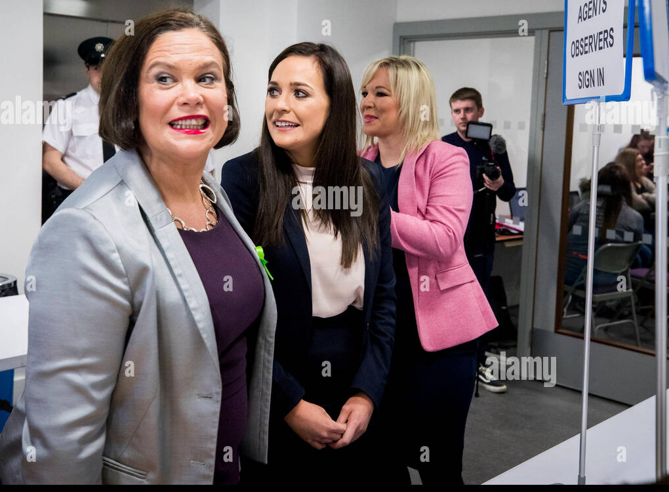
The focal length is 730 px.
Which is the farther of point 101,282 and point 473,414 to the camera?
point 473,414

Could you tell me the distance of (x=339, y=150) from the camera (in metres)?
1.81

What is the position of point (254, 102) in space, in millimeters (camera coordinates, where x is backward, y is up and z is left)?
(-4846, 954, 530)

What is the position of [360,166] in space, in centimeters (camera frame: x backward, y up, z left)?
(-187, 20, -7)

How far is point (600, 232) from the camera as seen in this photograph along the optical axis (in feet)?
14.4

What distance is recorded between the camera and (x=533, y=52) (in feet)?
15.1

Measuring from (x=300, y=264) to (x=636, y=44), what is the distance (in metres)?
3.24

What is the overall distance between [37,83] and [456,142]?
249 cm

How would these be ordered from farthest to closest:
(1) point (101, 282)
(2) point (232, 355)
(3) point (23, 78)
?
(3) point (23, 78) → (2) point (232, 355) → (1) point (101, 282)

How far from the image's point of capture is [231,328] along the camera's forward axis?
129 cm

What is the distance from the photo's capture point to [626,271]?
4.33 meters

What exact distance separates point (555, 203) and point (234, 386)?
11.6 feet

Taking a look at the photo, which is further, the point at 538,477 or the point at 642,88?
the point at 642,88

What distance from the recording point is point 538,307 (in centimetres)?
466

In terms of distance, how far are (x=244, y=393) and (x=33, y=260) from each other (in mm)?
488

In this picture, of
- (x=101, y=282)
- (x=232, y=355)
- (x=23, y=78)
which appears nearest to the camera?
(x=101, y=282)

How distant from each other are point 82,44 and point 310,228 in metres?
2.97

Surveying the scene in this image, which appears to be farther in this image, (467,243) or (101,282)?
(467,243)

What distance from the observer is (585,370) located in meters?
1.72

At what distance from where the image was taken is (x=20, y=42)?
3706 mm

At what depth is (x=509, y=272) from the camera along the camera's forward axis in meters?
5.38

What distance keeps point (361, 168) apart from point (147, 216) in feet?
2.59

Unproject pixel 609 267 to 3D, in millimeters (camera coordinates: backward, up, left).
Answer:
(-4380, -130, -1638)
